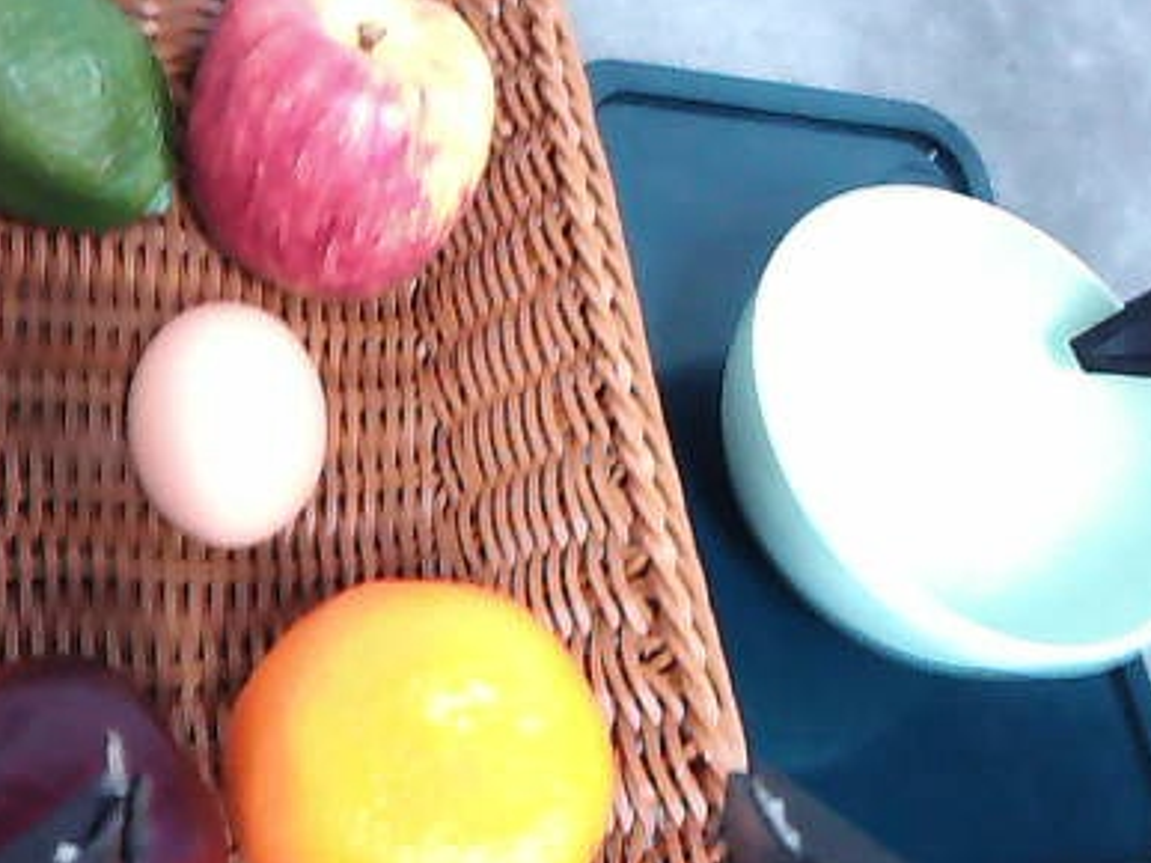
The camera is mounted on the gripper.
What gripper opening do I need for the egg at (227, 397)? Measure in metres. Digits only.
0.042
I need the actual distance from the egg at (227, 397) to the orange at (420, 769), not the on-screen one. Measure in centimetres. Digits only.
9.1
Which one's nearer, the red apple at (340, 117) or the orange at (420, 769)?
orange
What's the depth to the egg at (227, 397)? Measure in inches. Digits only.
11.3
